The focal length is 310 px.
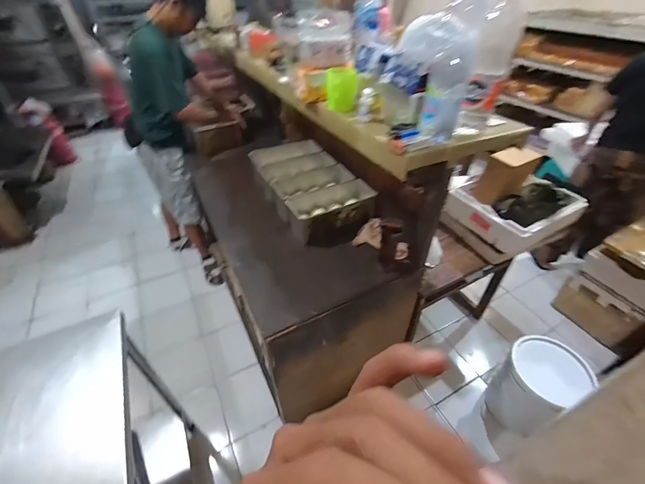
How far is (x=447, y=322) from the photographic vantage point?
1.942 m

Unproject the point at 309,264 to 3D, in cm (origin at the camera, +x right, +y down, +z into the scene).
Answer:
(-4.6, 8.2, 109.9)

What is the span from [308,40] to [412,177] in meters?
0.532

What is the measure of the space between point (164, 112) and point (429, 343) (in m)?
1.949

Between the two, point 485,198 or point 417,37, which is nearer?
point 417,37

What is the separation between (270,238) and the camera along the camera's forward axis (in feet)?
3.688

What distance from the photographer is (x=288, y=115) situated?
1798mm

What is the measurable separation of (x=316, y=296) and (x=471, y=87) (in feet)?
2.482

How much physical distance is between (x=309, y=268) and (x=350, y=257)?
164 millimetres

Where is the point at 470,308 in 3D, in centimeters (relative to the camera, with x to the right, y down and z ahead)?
(91.8, 41.5, 190.9)

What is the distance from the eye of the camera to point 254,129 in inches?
97.30

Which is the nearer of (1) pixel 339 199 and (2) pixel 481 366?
(1) pixel 339 199

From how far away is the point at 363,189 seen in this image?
1283 millimetres

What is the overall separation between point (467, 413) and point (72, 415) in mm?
1582

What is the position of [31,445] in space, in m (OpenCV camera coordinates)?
(-0.630, 0.439, 0.664)

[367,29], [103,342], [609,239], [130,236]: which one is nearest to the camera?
[103,342]

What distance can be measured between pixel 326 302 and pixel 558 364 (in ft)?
3.480

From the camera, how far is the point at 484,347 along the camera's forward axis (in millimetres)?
1792

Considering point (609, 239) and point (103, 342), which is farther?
point (609, 239)

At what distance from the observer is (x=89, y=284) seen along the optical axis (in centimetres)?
206.2

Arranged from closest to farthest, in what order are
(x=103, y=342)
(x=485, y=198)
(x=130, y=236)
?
(x=103, y=342) → (x=485, y=198) → (x=130, y=236)

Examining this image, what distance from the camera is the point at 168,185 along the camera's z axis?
1.835 metres

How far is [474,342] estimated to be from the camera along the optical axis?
71.12 inches
